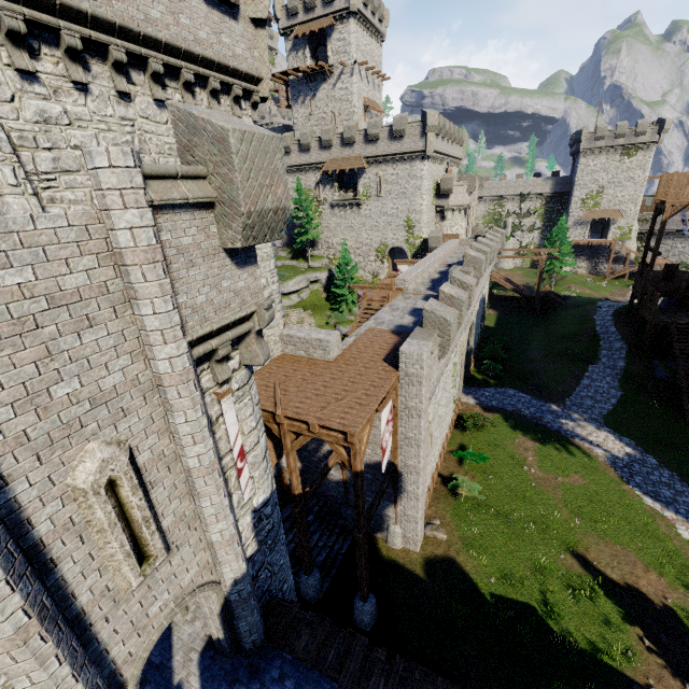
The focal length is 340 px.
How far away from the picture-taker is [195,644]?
898 cm

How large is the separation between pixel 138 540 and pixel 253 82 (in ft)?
44.9

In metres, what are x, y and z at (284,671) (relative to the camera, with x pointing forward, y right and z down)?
(8.35, -1.45, 7.92)

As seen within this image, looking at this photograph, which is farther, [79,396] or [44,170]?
[44,170]

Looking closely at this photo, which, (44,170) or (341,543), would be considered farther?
(341,543)

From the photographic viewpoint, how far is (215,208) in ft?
19.2

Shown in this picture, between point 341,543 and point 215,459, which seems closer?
point 215,459

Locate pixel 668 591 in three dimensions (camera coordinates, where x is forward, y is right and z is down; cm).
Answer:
(1481, 1391, 1062)

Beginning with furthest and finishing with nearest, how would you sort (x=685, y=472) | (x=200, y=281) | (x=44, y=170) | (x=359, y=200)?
(x=359, y=200), (x=685, y=472), (x=44, y=170), (x=200, y=281)

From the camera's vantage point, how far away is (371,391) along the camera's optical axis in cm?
1224

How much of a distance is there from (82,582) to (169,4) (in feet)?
42.1

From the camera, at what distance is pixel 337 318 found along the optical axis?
128ft

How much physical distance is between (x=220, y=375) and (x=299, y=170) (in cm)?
4491

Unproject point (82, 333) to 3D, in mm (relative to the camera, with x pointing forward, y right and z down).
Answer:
(4703, -3579, -154)

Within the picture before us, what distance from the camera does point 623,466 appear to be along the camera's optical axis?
21.3 m

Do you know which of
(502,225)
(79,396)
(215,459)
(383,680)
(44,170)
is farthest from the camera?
(502,225)

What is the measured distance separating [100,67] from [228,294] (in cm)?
667

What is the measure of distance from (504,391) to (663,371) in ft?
39.3

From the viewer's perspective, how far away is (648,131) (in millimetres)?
51750

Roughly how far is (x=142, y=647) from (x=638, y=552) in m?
20.9

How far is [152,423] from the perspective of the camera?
5.82 m

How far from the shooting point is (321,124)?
46906 mm

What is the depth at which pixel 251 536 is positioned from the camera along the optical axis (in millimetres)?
8789
